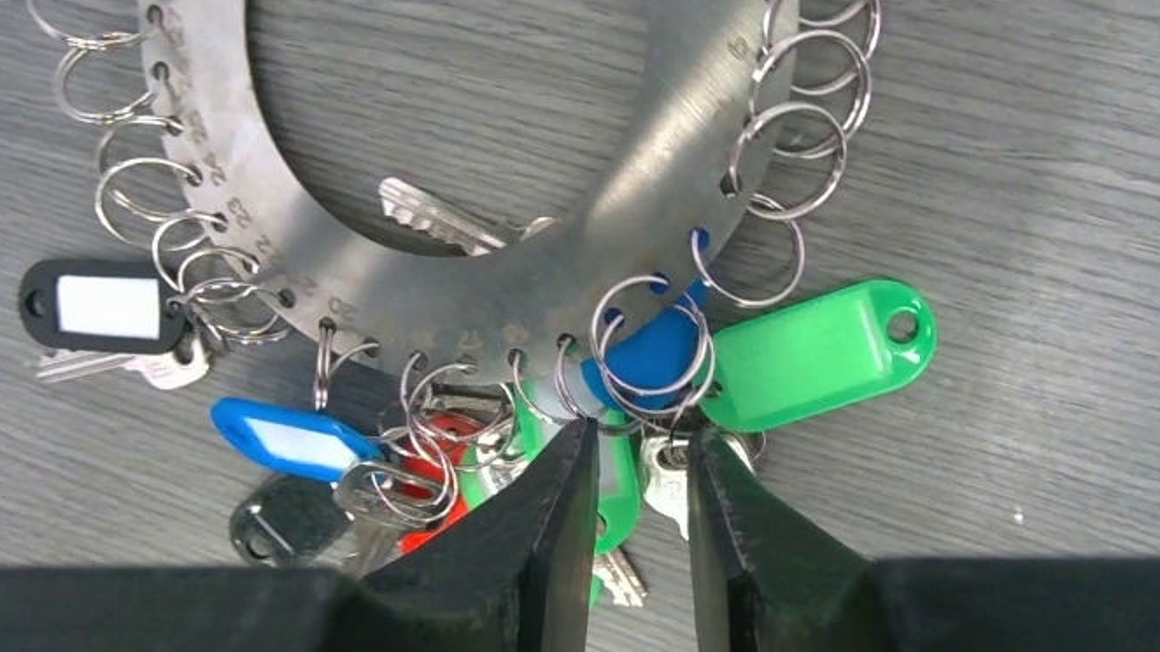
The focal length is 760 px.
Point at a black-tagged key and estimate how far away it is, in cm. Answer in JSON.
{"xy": [93, 302], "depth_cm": 17.9}
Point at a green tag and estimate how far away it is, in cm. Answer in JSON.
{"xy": [810, 358], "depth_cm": 14.7}
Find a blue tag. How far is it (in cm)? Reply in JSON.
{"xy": [295, 442], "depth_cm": 16.8}
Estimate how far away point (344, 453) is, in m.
0.166
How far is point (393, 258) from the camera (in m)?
0.160
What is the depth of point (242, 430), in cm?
17.1
